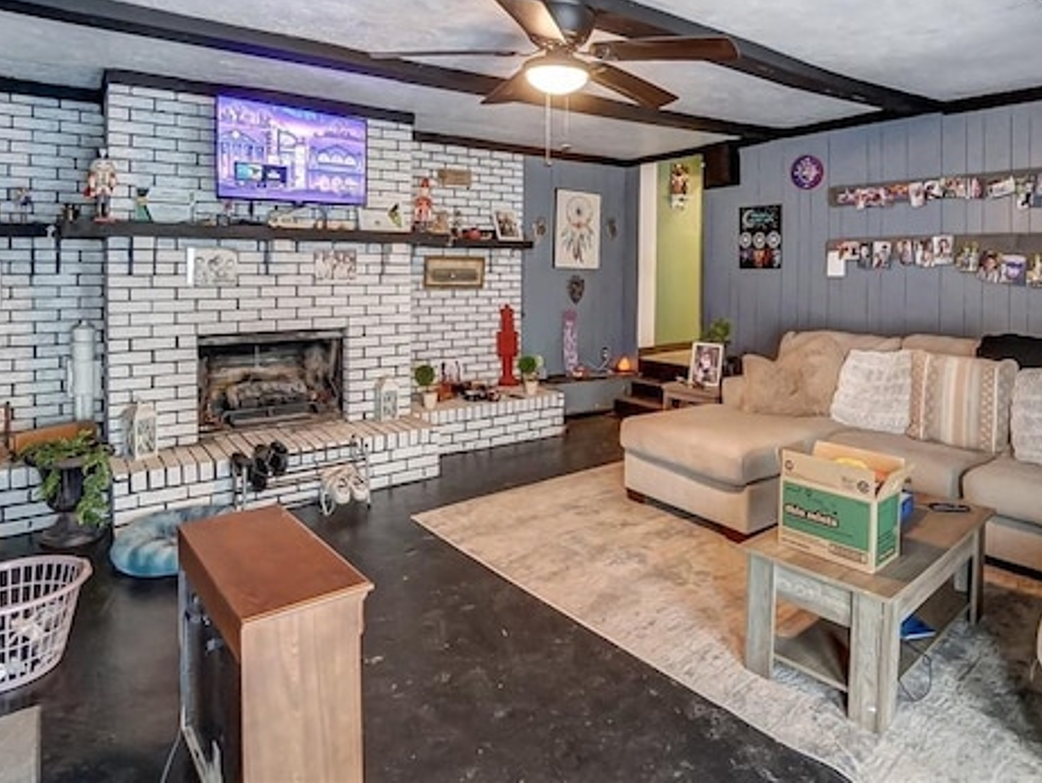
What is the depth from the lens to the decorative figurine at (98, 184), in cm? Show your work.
Edge pixels: (106, 150), (95, 218)
True size across the view ≈ 35.5 cm
Size in pixels = √((106 - 95)² + (218 - 150)²) = 69 px
Focal length ≈ 690 px
Distance = focal length · true size / size in pixels = 690 · 35.5 / 69 = 355.0 cm
